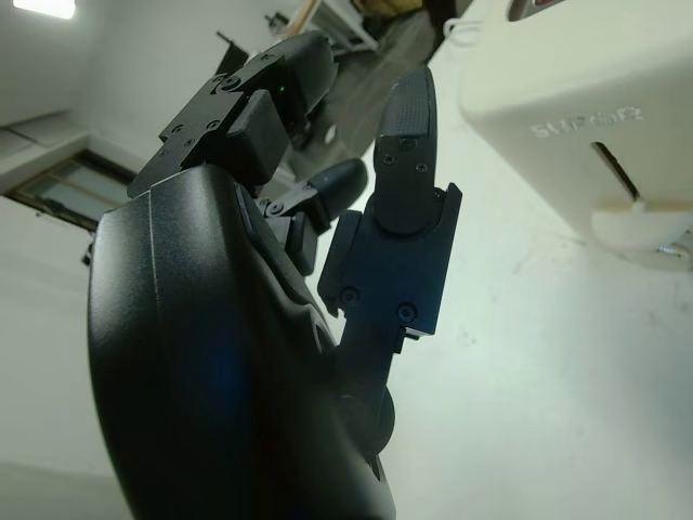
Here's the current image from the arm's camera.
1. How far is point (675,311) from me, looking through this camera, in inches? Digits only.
6.8
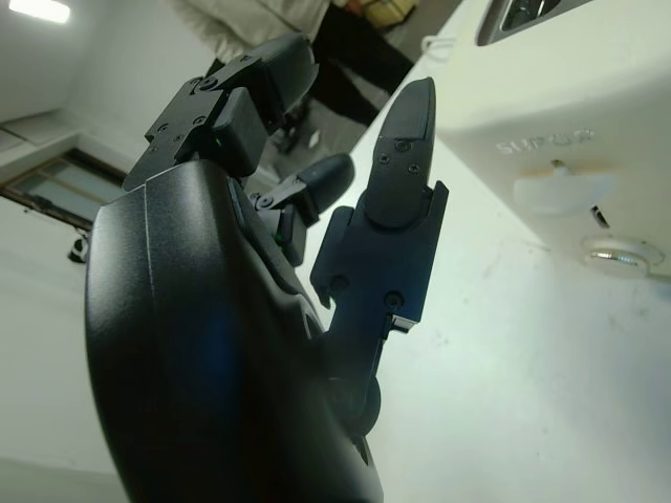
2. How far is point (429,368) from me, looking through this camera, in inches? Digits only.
11.0
